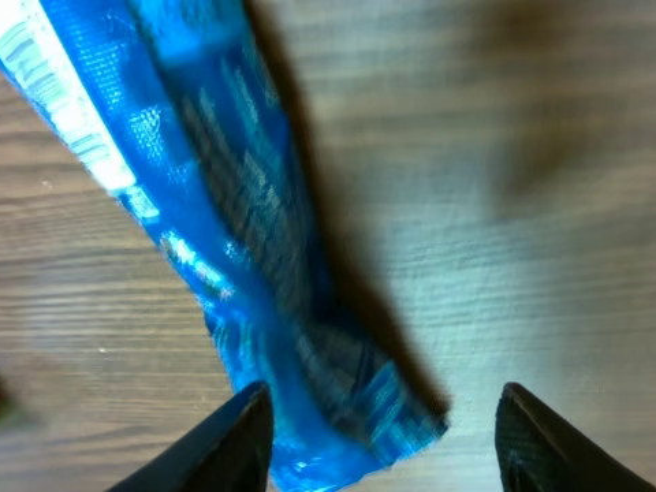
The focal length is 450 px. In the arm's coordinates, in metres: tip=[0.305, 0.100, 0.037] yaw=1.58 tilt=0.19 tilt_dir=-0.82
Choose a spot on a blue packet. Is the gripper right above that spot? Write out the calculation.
Blue packet: at (138, 74)
Going straight down, the gripper lands at: (405, 278)
Error right in the image ~ -0.050 m
Error up in the image ~ 0.062 m
Image right, in the arm's axes = (cos(yaw), sin(yaw)) = (cos(1.58), sin(1.58)) = (-0.009, 1.000)
Image up, in the arm's axes = (-sin(yaw), cos(yaw)) = (-1.000, -0.009)
Move = error right * image right + error up * image up = -0.050 * (-0.009, 1.000) + 0.062 * (-1.000, -0.009) = (-0.062, -0.051) m
New position = tip + move = (0.305, 0.100) + (-0.062, -0.051) = (0.243, 0.049) m
Distance to move = sqrt((-0.062)**2 + (-0.051)**2) = 0.080 m
Lined up (within 0.02 m)? 0.080 >= 0.02, so no
